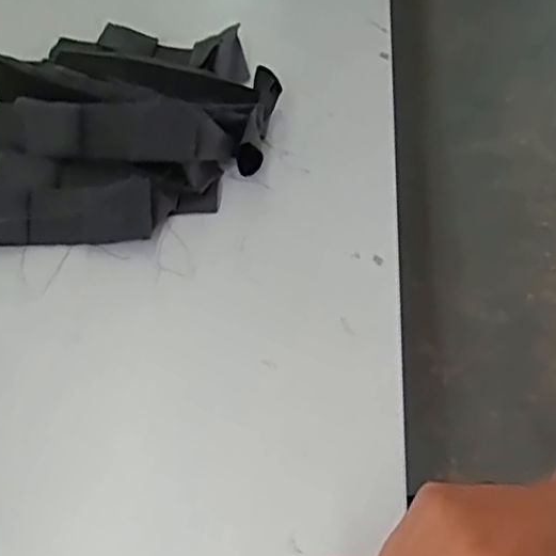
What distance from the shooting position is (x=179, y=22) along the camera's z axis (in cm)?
163.4

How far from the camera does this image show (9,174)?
1.735 ft

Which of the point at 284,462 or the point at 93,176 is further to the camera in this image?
the point at 93,176

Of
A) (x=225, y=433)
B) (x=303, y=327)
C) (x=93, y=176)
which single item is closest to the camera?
(x=225, y=433)

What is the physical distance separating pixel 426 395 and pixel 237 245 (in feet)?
2.812

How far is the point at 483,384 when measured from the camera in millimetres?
1318

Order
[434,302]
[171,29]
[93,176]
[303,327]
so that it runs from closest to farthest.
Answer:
[303,327]
[93,176]
[434,302]
[171,29]

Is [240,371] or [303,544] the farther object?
[240,371]

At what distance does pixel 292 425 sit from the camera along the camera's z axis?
0.441m

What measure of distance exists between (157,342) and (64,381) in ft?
0.223

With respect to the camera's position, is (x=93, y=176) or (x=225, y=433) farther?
(x=93, y=176)

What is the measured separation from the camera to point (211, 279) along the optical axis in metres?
0.505

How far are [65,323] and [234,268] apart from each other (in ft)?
0.430

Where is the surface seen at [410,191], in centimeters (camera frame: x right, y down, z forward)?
(29.7, -19.4, 149.7)

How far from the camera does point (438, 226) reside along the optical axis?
4.842 ft

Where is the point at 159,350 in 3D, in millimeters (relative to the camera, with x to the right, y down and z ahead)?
(-84, 51, 471)

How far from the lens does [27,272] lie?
0.509m

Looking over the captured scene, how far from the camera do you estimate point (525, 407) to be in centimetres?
128.6

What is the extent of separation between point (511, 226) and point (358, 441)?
48.41 inches

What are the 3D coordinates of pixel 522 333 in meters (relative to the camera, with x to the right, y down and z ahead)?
(0.510, 0.116, 1.398)

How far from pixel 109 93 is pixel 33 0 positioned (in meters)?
1.201

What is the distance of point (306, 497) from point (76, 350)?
0.626 feet

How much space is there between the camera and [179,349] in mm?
473
